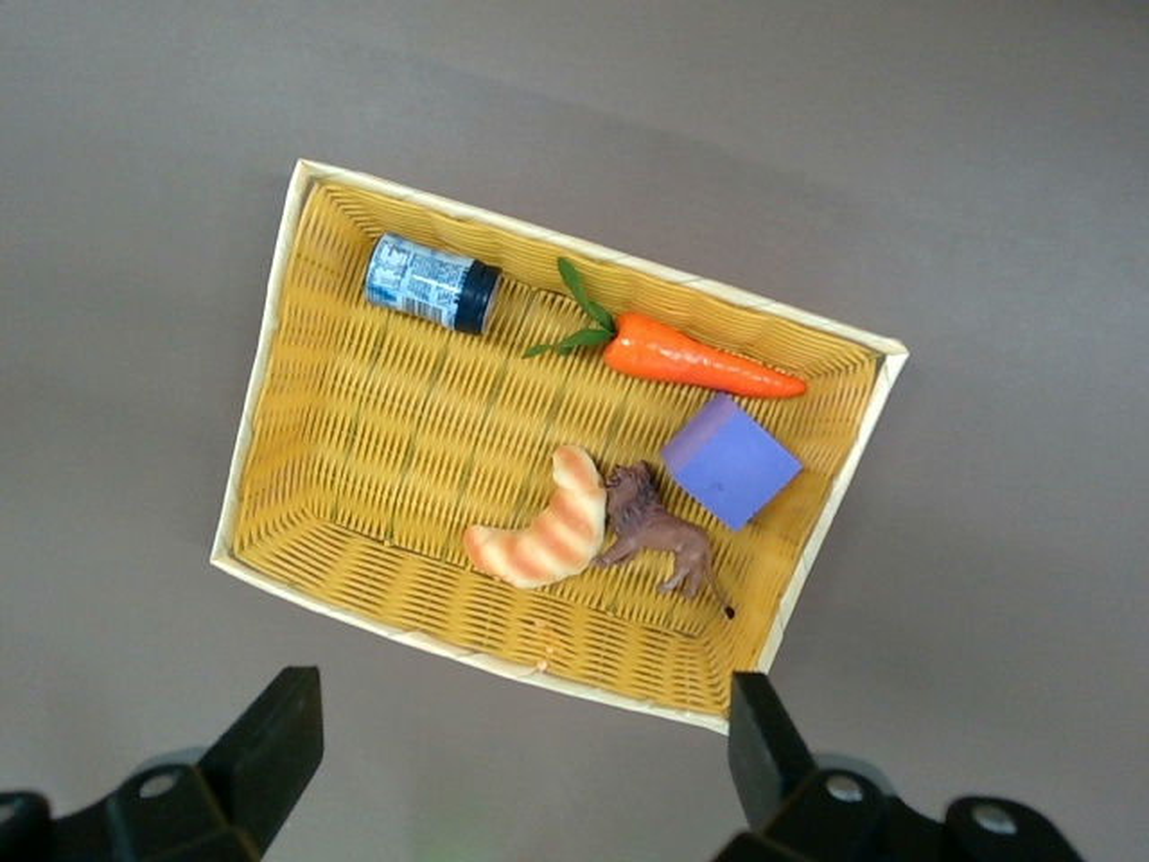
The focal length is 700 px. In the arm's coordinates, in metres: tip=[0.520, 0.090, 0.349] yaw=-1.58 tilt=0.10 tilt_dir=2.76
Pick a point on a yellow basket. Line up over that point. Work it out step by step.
Yellow basket: pixel (392, 431)
Where the gripper would land: (575, 418)
Error right in the image ≈ -0.135 m
Error up in the image ≈ -0.009 m
Image right, in the arm's axes = (cos(yaw), sin(yaw)) = (cos(-1.58), sin(-1.58)) = (-0.009, -1.000)
Image up, in the arm's axes = (-sin(yaw), cos(yaw)) = (1.000, -0.009)
Move = error right × image right + error up × image up = -0.135 × (-0.009, -1.000) + (-0.009) × (1.000, -0.009) = (-0.008, 0.135) m
Target = tip + move = (0.520, 0.090) + (-0.008, 0.135) = (0.512, 0.225) m
Length of the move = √((-0.008)² + 0.135²) = 0.135 m
Lined up before the move (within 0.02 m)? 0.135 ≥ 0.02, so no
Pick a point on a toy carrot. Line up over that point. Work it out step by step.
Toy carrot: pixel (649, 349)
Where the gripper would land: (575, 418)
Error right in the image ≈ 0.049 m
Error up in the image ≈ 0.052 m
Image right, in the arm's axes = (cos(yaw), sin(yaw)) = (cos(-1.58), sin(-1.58)) = (-0.009, -1.000)
Image up, in the arm's axes = (-sin(yaw), cos(yaw)) = (1.000, -0.009)
Move = error right × image right + error up × image up = 0.049 × (-0.009, -1.000) + 0.052 × (1.000, -0.009) = (0.052, -0.049) m
Target = tip + move = (0.520, 0.090) + (0.052, -0.049) = (0.572, 0.041) m
Length of the move = √(0.052² + (-0.049)²) = 0.071 m
Lined up before the move (within 0.02 m)? 0.071 ≥ 0.02, so no
